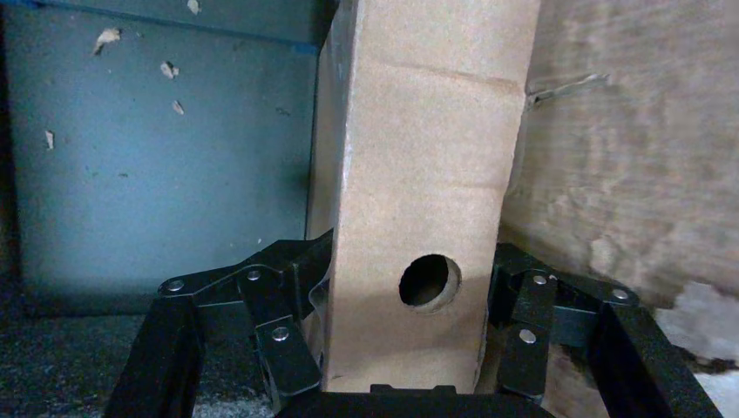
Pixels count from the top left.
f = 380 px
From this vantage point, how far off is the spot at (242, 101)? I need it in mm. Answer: It's about 232 millimetres away.
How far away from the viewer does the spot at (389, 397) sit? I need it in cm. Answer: 7.2 centimetres from the camera.
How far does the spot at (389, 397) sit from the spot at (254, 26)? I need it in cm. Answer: 21.9 centimetres
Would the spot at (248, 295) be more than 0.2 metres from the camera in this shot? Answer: no
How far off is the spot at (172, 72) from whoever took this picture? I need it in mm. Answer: Close to 218 millimetres.
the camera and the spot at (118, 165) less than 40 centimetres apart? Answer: yes
